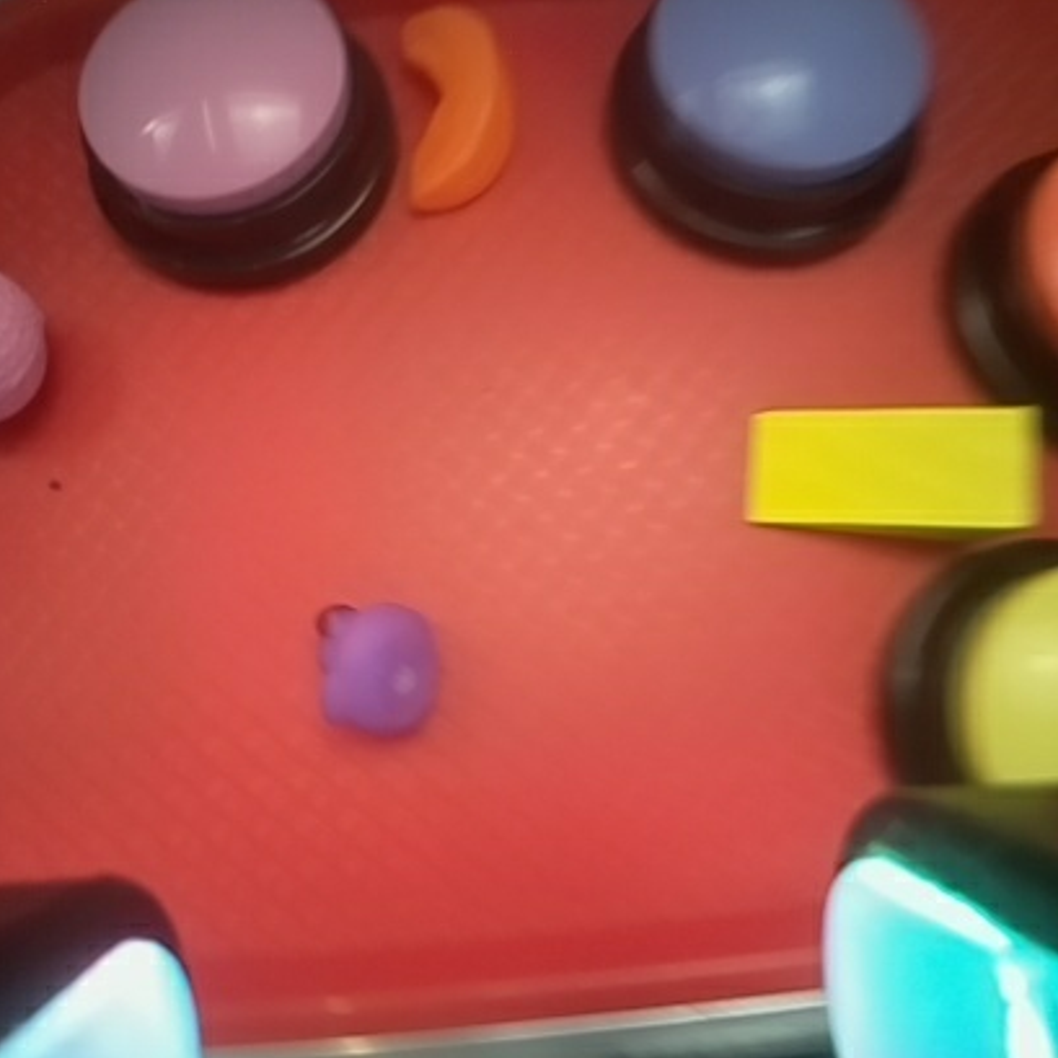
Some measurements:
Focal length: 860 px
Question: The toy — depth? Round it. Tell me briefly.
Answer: Close to 20 centimetres.

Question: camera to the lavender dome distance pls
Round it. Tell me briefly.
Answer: Depth: 20 centimetres.

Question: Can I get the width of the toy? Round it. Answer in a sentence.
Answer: My estimate is 3 centimetres.

